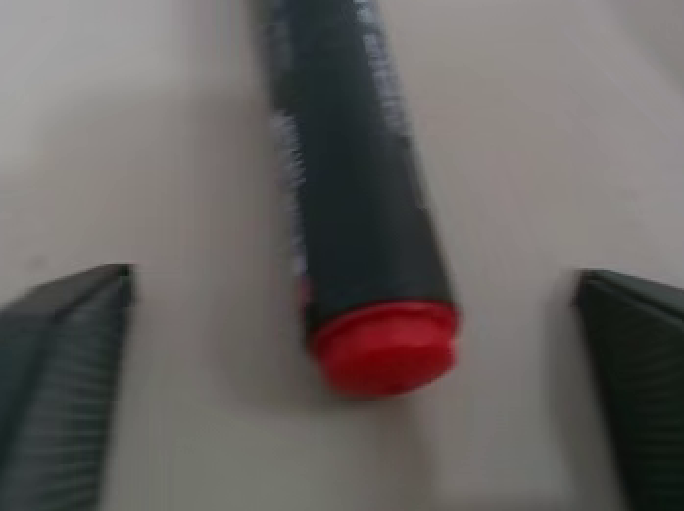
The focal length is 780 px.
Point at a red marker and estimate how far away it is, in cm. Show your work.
Position in the image: (338, 108)
Edge pixels: (270, 93), (393, 72)
Apparent size = √((393 − 270)² + (93 − 72)²) = 125 px
True size ≈ 1.7 cm
Depth = focal length × true size ÷ apparent size = 780 × 1.7 ÷ 125 = 10.6 cm
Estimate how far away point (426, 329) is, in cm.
8.6
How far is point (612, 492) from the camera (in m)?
0.089
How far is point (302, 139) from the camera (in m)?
0.100
